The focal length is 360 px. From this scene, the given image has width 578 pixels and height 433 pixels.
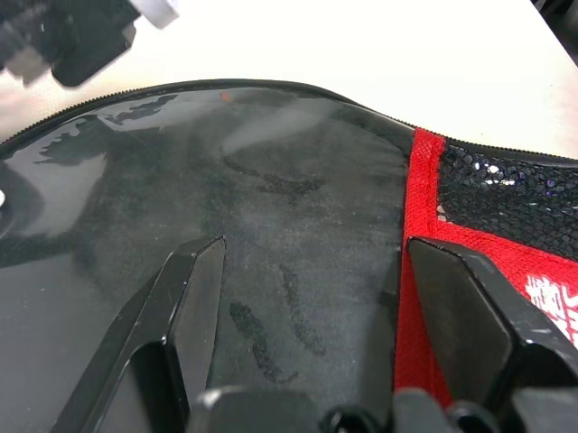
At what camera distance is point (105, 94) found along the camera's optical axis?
0.183 m

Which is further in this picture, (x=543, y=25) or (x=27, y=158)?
(x=543, y=25)

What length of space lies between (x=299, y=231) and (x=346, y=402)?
0.052 metres

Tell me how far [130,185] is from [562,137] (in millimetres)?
196

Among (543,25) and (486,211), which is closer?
(486,211)

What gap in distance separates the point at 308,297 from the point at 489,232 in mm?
61

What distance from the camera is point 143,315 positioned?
0.212 ft

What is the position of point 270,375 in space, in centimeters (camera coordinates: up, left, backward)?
(-3.9, 0.4, -9.0)

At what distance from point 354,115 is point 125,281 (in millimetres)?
108

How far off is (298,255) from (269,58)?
5.90 inches

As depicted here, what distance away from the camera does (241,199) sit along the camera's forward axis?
0.410 ft

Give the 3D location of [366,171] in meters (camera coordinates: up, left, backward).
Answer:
(0.018, -0.029, -0.132)

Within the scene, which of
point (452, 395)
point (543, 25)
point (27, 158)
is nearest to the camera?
point (452, 395)

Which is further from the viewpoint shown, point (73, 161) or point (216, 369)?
point (73, 161)

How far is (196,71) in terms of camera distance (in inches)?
7.91

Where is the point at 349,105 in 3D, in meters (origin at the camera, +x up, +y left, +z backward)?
(0.050, -0.027, -0.154)

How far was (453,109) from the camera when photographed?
0.602ft

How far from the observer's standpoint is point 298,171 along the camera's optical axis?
133mm

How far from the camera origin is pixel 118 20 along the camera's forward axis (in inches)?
4.31

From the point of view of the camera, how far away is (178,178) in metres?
0.132

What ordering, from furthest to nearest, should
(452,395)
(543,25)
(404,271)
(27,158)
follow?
(543,25)
(27,158)
(404,271)
(452,395)

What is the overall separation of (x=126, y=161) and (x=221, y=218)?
4.8cm

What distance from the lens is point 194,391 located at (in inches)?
2.76
